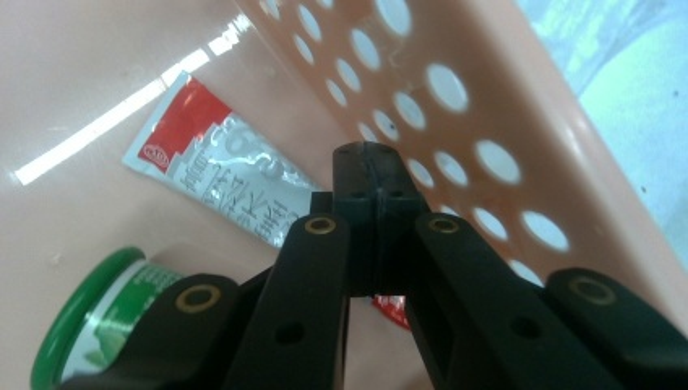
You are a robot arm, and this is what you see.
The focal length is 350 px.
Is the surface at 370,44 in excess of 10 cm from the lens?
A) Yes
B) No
B
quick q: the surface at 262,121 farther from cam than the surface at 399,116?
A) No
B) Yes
B
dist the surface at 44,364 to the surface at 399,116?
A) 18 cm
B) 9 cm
B
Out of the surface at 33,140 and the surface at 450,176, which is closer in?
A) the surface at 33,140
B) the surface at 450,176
B
